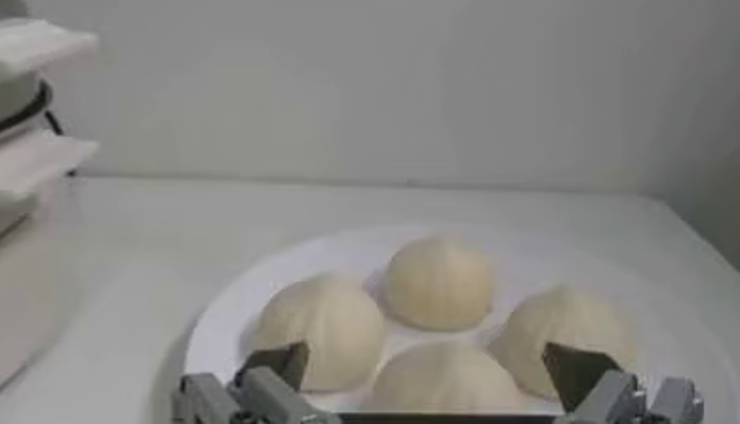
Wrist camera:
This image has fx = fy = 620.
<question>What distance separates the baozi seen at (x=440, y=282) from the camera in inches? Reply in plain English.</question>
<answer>The estimated depth of the baozi seen at (x=440, y=282) from the camera is 16.1 inches.</answer>
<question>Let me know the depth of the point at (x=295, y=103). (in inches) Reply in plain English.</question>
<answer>In camera coordinates, the point at (x=295, y=103) has a depth of 24.7 inches.</answer>
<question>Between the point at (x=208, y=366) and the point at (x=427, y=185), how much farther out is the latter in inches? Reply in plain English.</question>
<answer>The offset in depth of the point at (x=427, y=185) relative to the point at (x=208, y=366) is 12.5 inches.</answer>
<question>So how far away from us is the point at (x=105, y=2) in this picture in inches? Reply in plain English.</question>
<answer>The point at (x=105, y=2) appears at a camera distance of 23.3 inches.</answer>
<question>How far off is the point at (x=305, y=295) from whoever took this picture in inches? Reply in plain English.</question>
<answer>The point at (x=305, y=295) lies at roughly 14.4 inches from the camera.</answer>
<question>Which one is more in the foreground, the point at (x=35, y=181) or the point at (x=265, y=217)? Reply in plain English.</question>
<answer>In this photo, of the point at (x=35, y=181) and the point at (x=265, y=217), the one closer to the camera is the point at (x=35, y=181).</answer>
